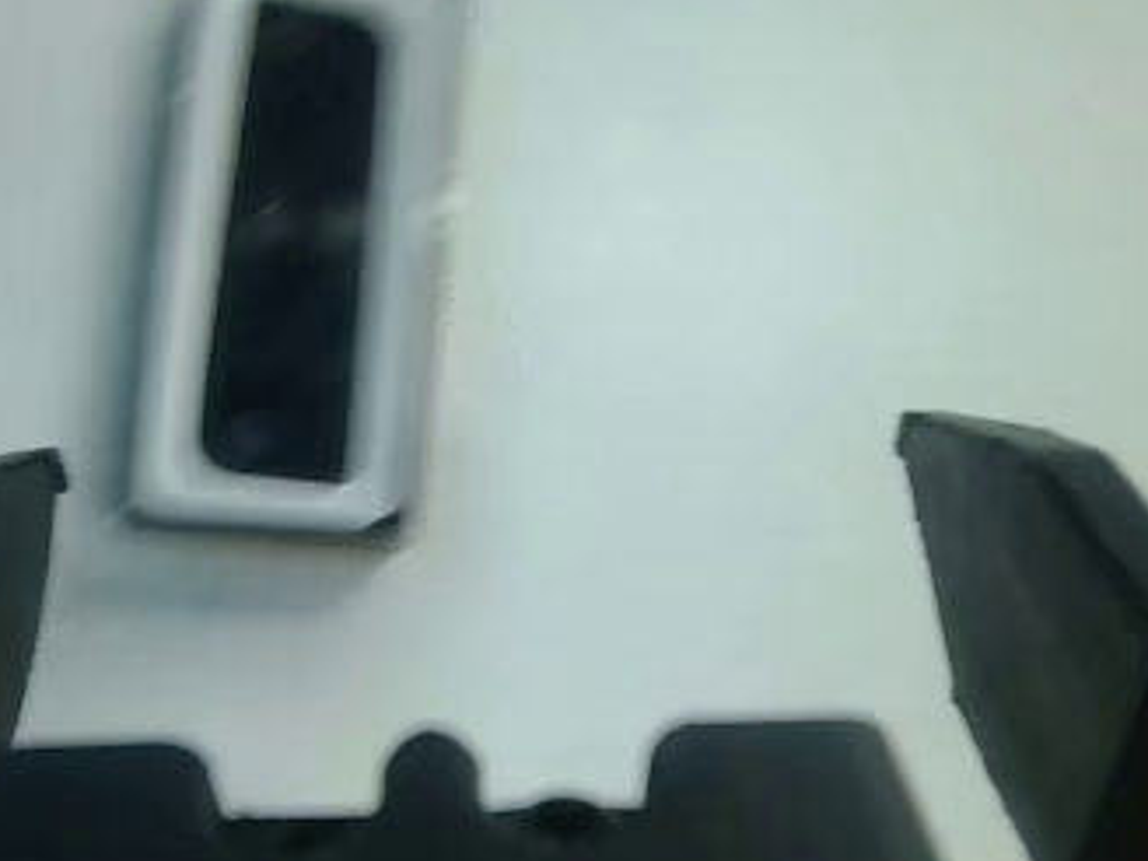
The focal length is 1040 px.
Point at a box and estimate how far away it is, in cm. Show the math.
Location: (187, 348)
Endpoints: (152, 220), (444, 254)
Span in the image = sqrt((444 - 152)**2 + (254 - 220)**2) = 294 px
Actual span ~ 4.9 cm
Depth = focal length * actual span / span in the image = 1040 * 4.9 / 294 = 17.3 cm
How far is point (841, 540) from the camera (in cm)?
21.8
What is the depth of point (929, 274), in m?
0.233
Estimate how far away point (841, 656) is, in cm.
21.4
